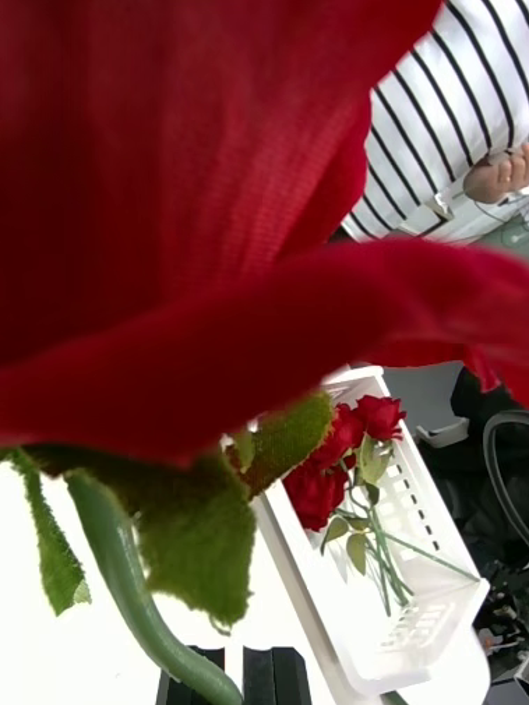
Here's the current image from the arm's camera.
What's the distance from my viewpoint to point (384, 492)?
Looks like 85.1 centimetres.

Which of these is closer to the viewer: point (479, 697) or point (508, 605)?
That's point (479, 697).

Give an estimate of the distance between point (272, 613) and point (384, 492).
Looks like 31.6 centimetres.

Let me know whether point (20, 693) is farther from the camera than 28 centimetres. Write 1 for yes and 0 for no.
1

